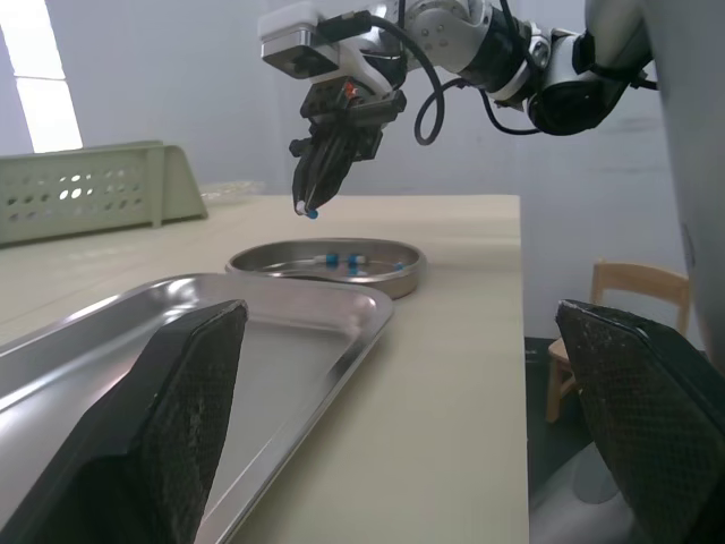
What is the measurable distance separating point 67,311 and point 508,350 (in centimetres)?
34.9

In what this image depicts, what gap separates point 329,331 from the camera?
306mm

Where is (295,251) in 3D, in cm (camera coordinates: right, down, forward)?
(-7.7, -2.1, 45.5)

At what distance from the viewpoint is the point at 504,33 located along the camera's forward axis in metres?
0.37

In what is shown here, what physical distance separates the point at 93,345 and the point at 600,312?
321 mm

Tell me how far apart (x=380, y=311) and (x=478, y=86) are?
25.7 centimetres

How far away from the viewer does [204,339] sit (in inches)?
2.99

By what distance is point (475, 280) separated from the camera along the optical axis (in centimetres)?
39.3

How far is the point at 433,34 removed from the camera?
1.186 feet

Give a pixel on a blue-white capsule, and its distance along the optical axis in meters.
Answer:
[309, 211], 0.390 meters

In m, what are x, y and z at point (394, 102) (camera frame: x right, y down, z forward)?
(0.019, -0.133, 0.349)

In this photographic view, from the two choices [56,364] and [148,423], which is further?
[56,364]

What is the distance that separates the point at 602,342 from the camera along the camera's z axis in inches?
3.26

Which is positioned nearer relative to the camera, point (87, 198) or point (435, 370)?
point (435, 370)

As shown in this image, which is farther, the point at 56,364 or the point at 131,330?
the point at 131,330

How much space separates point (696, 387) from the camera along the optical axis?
6.3cm

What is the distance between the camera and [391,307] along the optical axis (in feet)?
0.94

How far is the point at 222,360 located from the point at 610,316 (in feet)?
0.24
